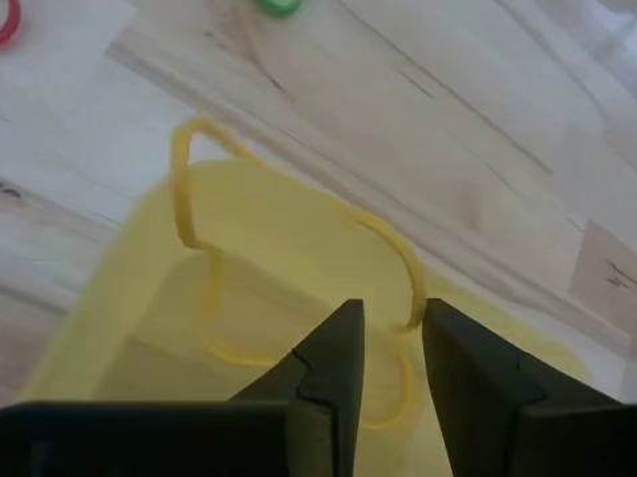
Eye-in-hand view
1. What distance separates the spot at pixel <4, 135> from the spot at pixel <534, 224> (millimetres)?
roughly 208 millimetres
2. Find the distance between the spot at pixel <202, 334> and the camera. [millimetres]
It's 146 millimetres away.
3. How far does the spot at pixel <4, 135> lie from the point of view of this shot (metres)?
Its depth is about 0.135 metres.
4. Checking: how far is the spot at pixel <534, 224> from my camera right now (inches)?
Estimated at 7.9 inches.
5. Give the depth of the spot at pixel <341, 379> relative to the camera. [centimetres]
Close to 6.6 centimetres.
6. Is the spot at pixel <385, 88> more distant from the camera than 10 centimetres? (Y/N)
Y
